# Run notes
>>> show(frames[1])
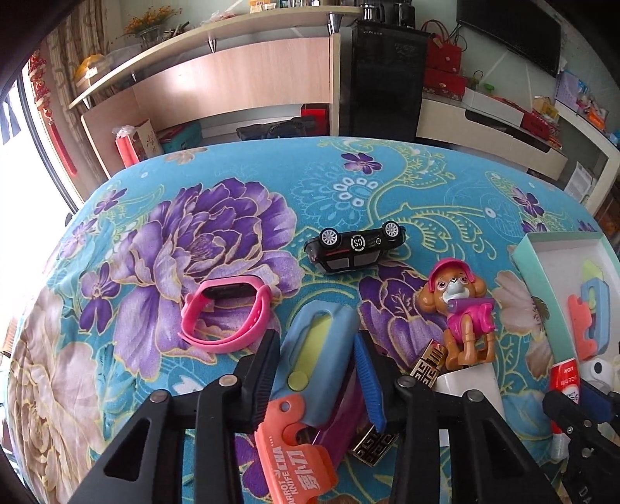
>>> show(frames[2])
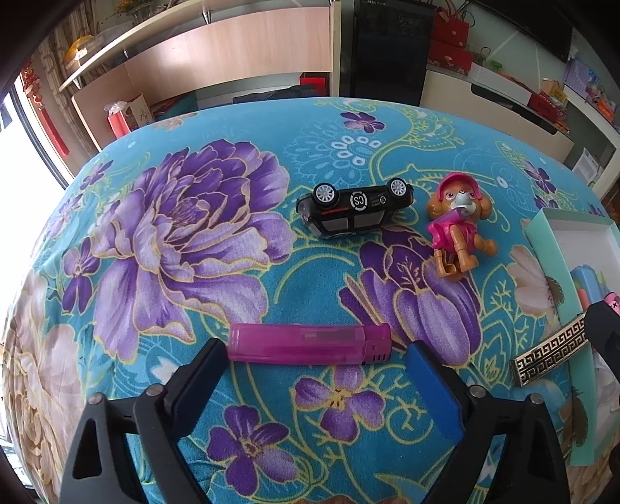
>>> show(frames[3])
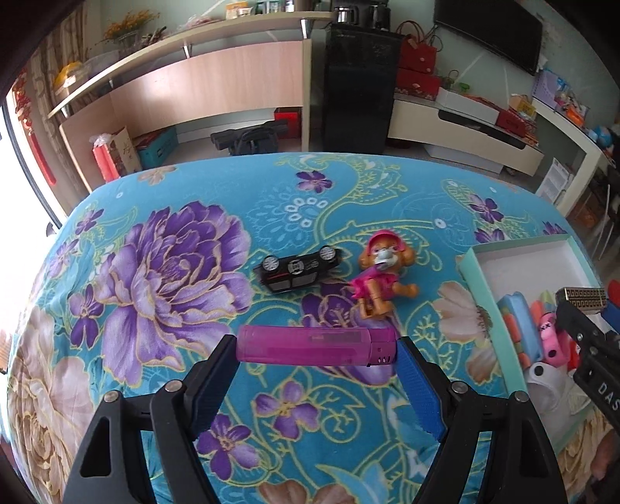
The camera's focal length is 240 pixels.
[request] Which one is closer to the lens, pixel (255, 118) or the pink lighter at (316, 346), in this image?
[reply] the pink lighter at (316, 346)
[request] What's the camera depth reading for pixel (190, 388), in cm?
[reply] around 6.4 cm
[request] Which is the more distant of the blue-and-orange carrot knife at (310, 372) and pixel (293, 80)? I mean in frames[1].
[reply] pixel (293, 80)
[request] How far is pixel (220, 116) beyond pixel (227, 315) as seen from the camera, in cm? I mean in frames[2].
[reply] around 11.2 cm
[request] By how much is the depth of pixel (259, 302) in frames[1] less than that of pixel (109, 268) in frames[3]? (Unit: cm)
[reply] 5.8 cm
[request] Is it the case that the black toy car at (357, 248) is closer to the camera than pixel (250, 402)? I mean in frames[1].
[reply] nope
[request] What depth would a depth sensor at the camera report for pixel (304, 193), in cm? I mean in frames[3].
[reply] around 26.0 cm
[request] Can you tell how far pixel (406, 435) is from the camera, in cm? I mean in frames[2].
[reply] around 9.2 cm
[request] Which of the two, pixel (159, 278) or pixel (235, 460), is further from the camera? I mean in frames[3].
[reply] pixel (159, 278)
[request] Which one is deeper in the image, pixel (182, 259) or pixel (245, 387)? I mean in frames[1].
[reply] pixel (182, 259)
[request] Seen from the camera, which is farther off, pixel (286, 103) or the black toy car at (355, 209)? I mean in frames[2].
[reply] pixel (286, 103)
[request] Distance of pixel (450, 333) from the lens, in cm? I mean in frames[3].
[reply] around 17.6 cm
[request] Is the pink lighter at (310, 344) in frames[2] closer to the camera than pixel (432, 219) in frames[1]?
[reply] yep
